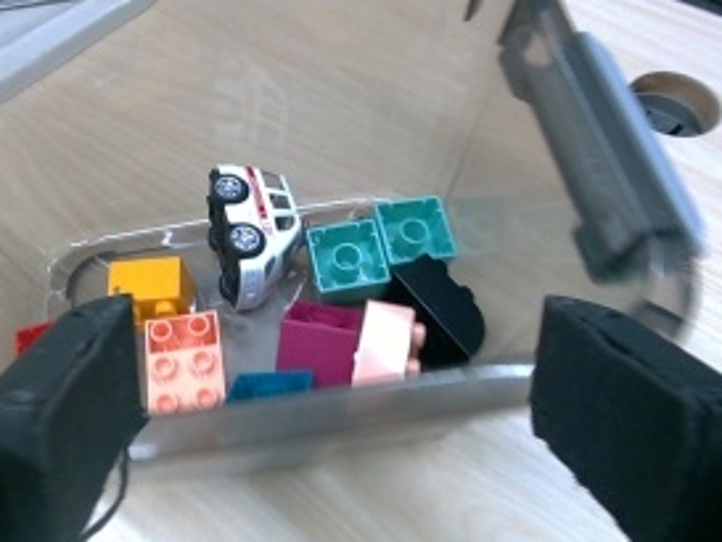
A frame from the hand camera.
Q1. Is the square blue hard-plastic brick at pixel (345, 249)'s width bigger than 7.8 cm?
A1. no

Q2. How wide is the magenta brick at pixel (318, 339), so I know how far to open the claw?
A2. approximately 3.0 cm

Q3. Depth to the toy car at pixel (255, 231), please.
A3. approximately 24.5 cm

